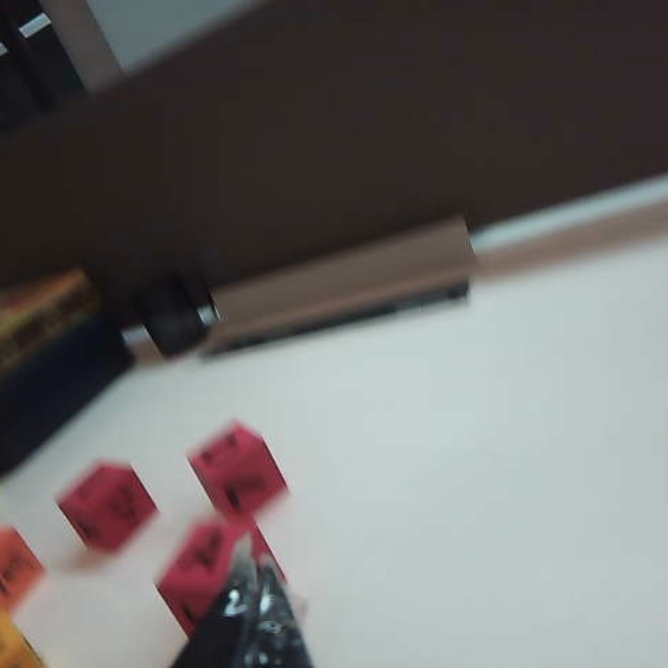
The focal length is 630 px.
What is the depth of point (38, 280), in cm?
101.3
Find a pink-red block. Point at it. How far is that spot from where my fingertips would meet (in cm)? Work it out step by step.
Where the fingertips would meet: pixel (256, 578), depth: about 9.6 cm
Pink-red block: pixel (196, 568), depth: about 38.7 cm
Forward = object depth - fingertip depth = 38.7 - 9.6 = 29.1 cm
Right of the fingertips: about -6.3 cm
Down from the fingertips: about 10.7 cm
Total distance = sqrt(forward^2 + right^2 + down^2) = sqrt(29.1^2 + (-6.3)^2 + 10.7^2) = 31.6 cm
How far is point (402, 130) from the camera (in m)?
0.724
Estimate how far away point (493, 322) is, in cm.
62.3
